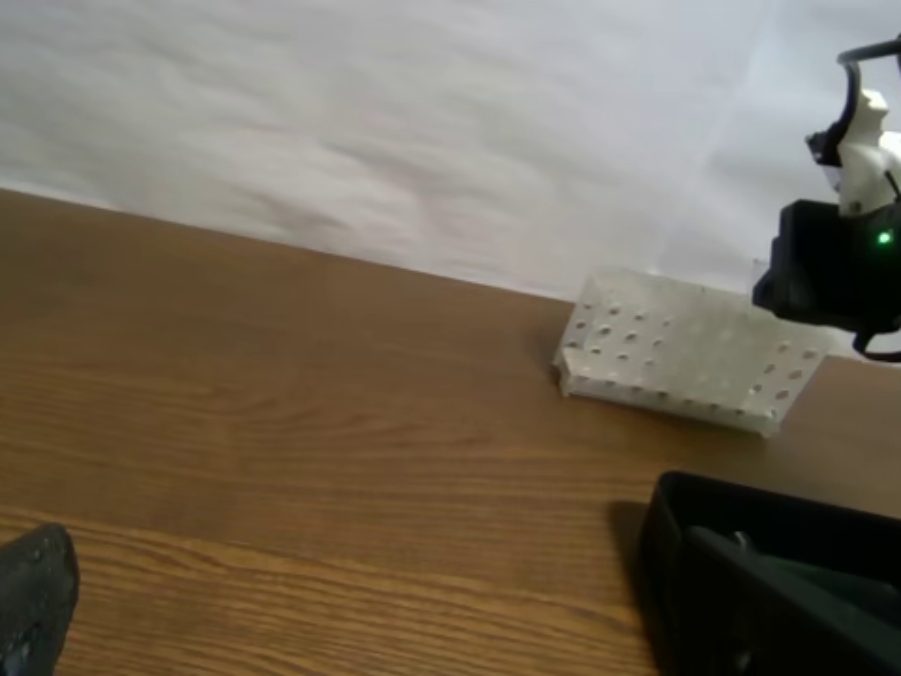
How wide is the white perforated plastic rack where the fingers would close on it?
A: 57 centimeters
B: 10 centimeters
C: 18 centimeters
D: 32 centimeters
B: 10 centimeters

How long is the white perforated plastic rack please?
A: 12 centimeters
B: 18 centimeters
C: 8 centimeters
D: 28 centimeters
B: 18 centimeters

